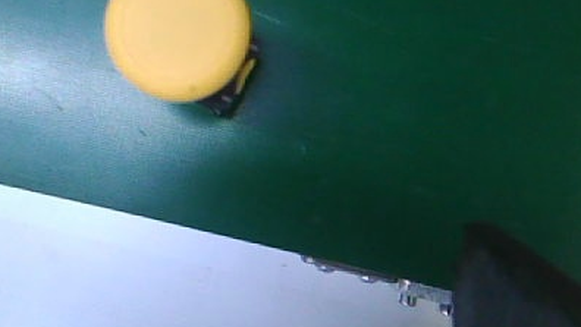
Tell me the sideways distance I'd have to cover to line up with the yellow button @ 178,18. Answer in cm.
left 1.3 centimeters
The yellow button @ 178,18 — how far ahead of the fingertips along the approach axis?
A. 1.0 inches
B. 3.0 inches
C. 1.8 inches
B. 3.0 inches
